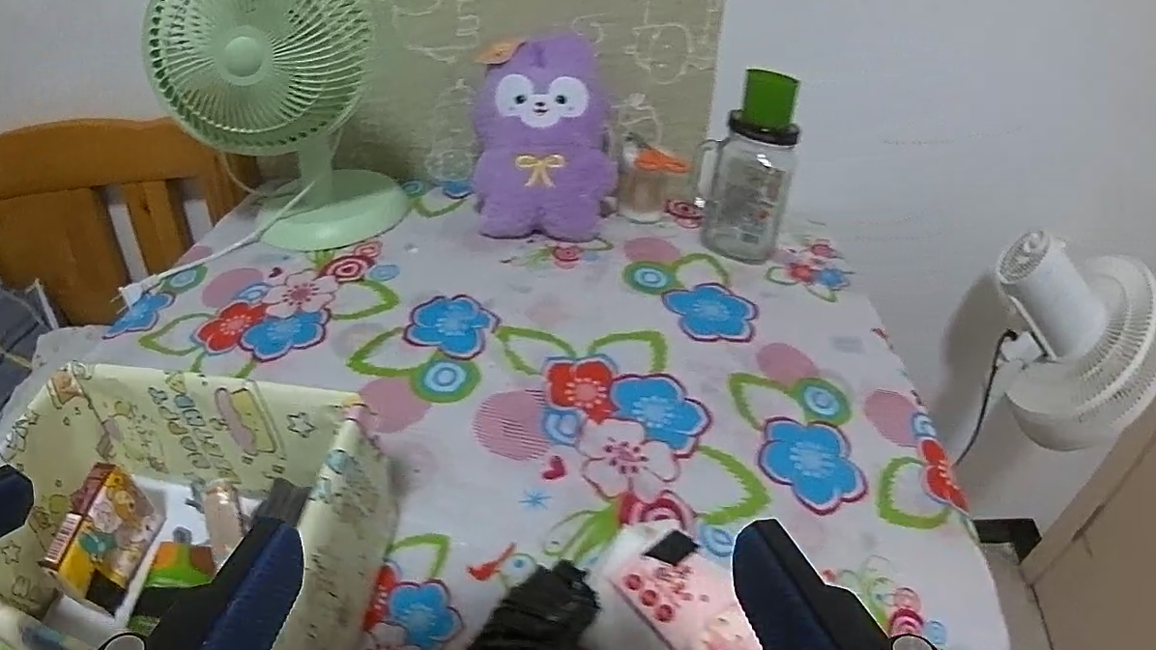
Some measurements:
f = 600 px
In this photo, of the purple plush toy and the yellow patterned fabric box, the one closer to the camera is the yellow patterned fabric box.
The width across the purple plush toy works out to 124 millimeters.
As the crow flies, the yellow patterned fabric box near column 174, row 428 to the purple plush toy near column 545, row 171 is 403 millimeters.
